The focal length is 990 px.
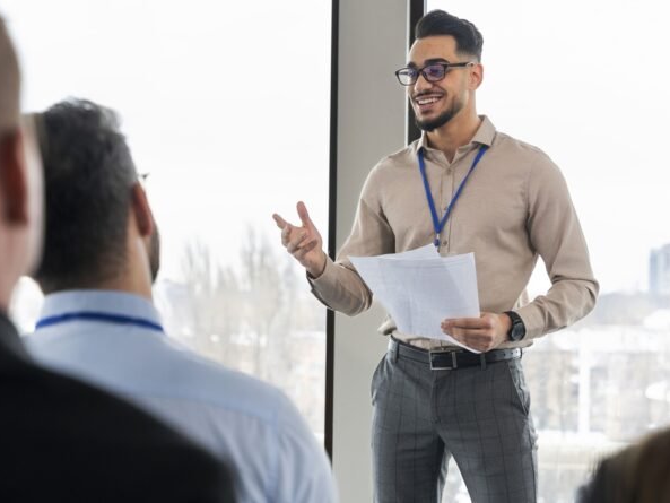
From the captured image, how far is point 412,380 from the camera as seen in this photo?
2955 millimetres

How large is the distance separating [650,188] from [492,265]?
100 centimetres

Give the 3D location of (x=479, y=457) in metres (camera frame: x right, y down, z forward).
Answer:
(0.41, 0.59, 2.85)

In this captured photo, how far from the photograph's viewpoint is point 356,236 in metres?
3.27

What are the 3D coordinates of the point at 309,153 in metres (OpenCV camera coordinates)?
(-0.10, -0.39, 3.93)

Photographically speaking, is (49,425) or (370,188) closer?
(49,425)

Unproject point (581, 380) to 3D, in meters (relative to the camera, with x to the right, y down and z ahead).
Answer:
(0.91, 0.48, 3.68)

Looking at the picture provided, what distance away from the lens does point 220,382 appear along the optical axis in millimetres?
1205

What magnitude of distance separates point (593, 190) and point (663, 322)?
55 cm

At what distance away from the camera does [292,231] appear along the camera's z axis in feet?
9.48

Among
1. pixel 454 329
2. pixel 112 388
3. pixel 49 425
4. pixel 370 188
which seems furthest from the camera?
pixel 370 188

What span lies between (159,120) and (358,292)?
1336mm

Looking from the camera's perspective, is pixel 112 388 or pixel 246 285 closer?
pixel 112 388

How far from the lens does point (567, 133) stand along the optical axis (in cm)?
370

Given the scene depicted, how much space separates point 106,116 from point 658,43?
2728 mm

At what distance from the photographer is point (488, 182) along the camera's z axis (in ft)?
9.95

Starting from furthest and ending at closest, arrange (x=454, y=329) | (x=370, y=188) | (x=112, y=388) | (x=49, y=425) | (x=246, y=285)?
(x=246, y=285), (x=370, y=188), (x=454, y=329), (x=112, y=388), (x=49, y=425)

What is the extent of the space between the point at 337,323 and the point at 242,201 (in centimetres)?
63

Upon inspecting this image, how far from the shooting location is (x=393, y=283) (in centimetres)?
279

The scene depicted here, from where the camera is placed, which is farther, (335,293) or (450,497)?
(450,497)

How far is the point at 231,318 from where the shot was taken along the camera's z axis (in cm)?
399

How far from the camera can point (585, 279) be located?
2.94 m

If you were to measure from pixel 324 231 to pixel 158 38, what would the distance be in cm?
104
